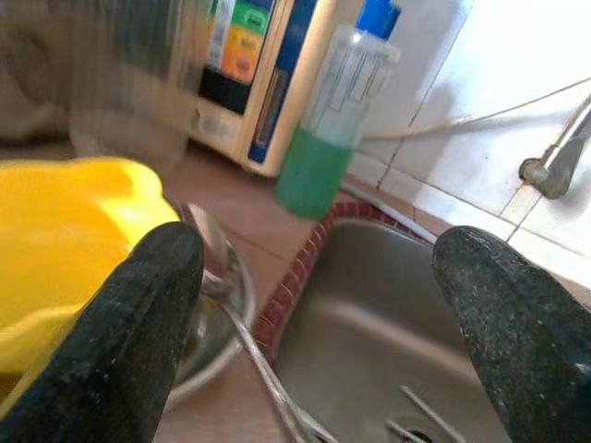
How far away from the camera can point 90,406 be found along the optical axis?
52mm

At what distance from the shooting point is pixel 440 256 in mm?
98

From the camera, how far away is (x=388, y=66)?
0.31 m

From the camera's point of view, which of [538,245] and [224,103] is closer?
[224,103]

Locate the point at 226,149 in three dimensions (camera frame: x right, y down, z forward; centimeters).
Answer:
(-7.1, -7.0, 36.8)

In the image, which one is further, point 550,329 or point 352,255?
point 352,255

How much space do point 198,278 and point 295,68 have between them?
27.1 cm

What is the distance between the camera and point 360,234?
449 mm

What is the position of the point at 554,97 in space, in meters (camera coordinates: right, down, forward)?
(0.293, -0.142, 0.426)

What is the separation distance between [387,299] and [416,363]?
0.09 m

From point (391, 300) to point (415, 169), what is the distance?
17.6 centimetres

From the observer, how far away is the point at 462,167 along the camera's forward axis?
0.48 metres

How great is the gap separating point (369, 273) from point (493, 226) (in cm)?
18.5

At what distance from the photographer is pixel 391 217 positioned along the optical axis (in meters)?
0.45

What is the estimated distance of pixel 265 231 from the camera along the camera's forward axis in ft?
1.06

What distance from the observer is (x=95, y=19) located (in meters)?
0.25

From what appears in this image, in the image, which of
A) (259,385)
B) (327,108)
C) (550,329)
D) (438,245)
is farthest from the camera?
(327,108)

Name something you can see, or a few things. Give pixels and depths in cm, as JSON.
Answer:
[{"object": "small metal dish", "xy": [222, 341], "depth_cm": 18.3}, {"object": "spoon", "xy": [217, 286], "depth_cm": 19.9}]
